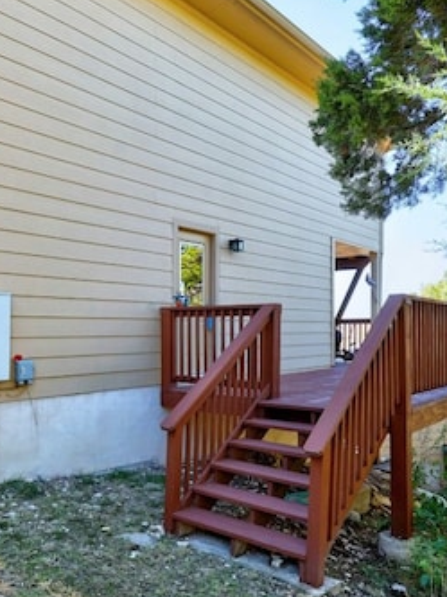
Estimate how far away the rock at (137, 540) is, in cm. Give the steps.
Endpoints: (121, 538), (158, 539)
True span: about 24.6 cm
Span in the image = sqrt((158 - 121)^2 + (539 - 538)^2) = 37 px
Focal length: about 580 px
Distance = focal length * true span / span in the image = 580 * 24.6 / 37 = 385.6 cm
